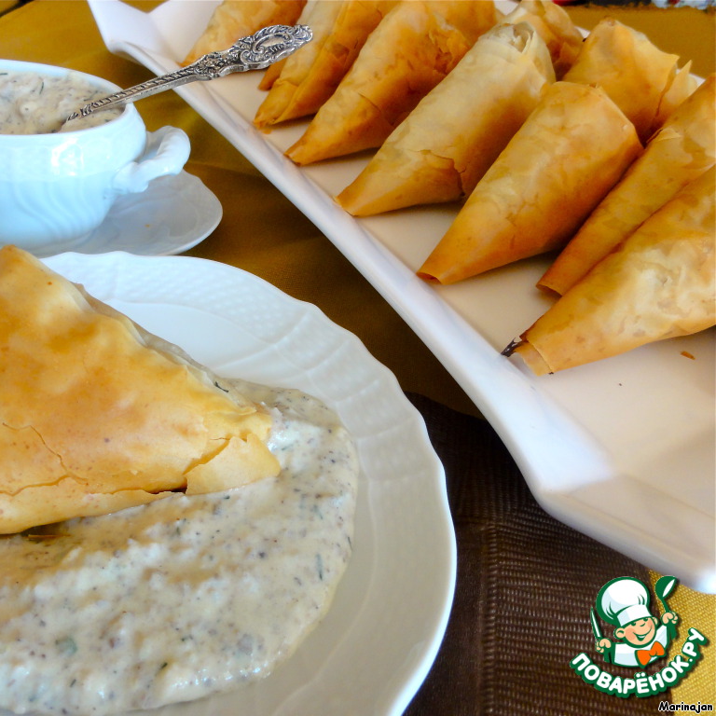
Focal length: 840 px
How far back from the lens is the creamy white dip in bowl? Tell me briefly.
Estimated at 286 millimetres.
